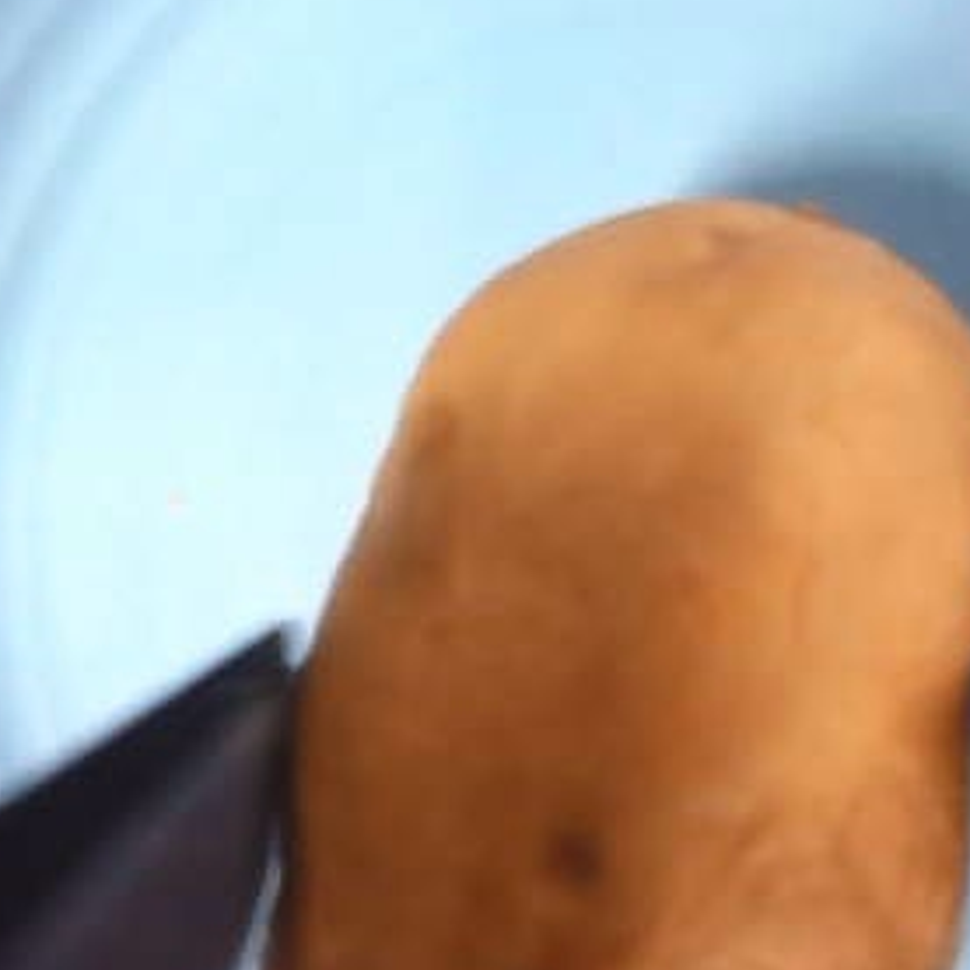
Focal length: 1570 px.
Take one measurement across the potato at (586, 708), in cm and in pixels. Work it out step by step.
Actual span ≈ 5.0 cm
Endpoints: (307, 671), (967, 759)
Span in the image = sqrt((967 - 307)^2 + (759 - 671)^2) = 666 px
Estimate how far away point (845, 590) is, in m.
0.112
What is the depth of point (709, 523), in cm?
11.1
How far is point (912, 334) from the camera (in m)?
0.122
